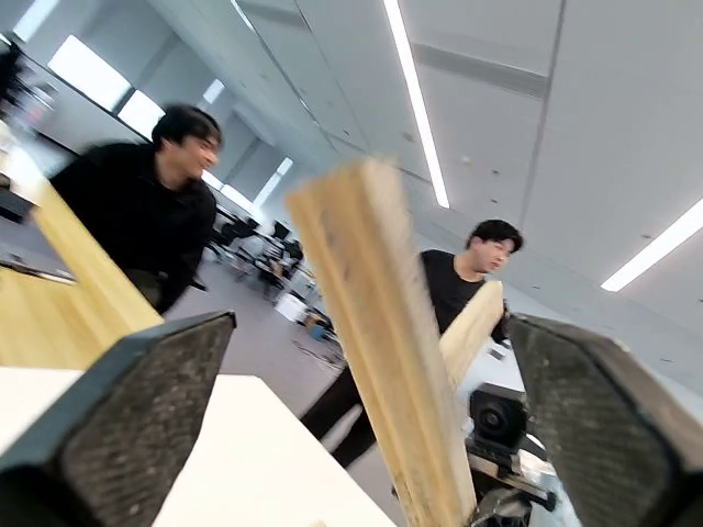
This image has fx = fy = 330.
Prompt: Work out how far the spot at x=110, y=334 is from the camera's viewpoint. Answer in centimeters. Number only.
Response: 57.6

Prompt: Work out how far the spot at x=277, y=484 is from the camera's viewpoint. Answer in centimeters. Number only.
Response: 48.3

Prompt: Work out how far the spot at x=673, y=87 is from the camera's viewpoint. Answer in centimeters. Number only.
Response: 142.6

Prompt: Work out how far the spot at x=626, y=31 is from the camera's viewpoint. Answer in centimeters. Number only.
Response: 135.7

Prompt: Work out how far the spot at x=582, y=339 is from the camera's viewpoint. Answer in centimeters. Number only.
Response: 6.8

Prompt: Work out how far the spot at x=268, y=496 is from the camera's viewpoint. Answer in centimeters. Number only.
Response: 45.1

